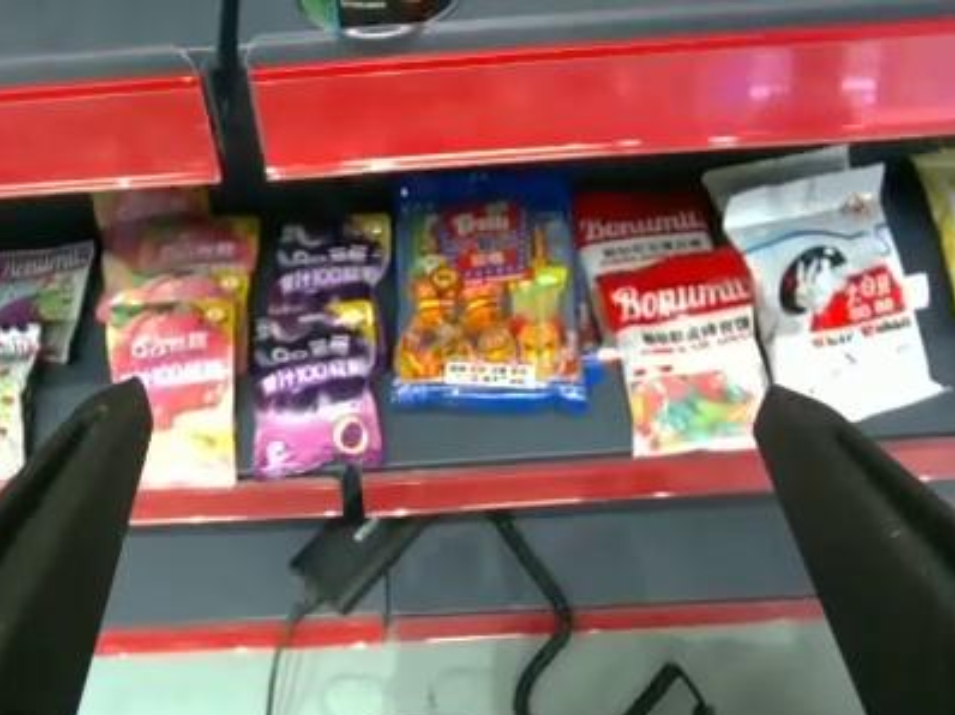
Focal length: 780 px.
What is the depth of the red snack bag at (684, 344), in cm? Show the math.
Real size ≈ 16.6 cm
Opposite edges: (671, 256), (699, 446)
Apparent size = sqrt((699 - 671)^2 + (446 - 256)^2) = 192 px
Depth = focal length * real size / apparent size = 780 * 16.6 / 192 = 67.4 cm
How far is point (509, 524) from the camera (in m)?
1.038
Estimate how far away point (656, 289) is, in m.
0.661
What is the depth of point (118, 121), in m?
0.299
